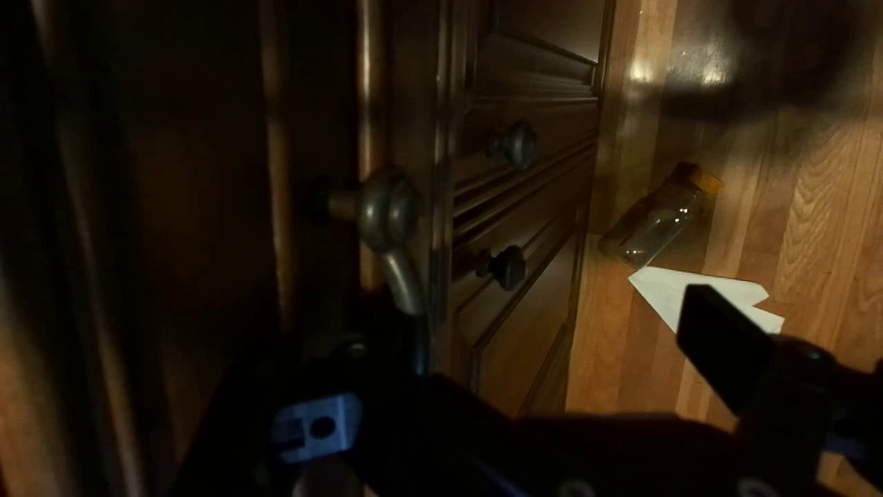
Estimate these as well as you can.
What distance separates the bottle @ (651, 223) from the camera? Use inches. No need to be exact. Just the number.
33

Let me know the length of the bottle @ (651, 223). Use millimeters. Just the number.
199

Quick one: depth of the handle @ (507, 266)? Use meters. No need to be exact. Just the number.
0.32

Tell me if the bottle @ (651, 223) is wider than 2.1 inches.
Yep

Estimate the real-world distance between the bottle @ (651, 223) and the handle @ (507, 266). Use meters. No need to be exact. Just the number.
0.61

